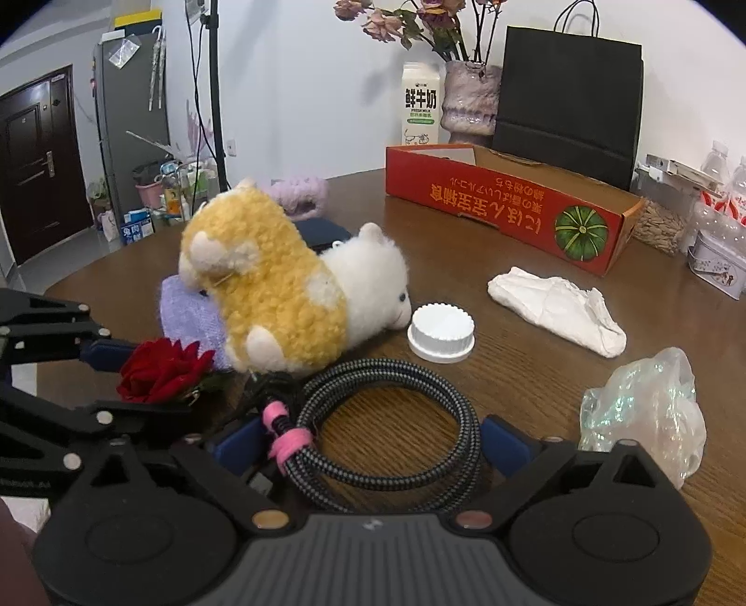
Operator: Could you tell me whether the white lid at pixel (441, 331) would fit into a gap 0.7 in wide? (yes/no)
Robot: No.
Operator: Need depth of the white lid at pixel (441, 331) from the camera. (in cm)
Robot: I'd say 19.5 cm.
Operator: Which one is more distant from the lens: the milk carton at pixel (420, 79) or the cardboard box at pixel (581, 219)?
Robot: The milk carton is the farther one.
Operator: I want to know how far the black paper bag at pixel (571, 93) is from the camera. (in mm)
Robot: Looks like 384 mm.
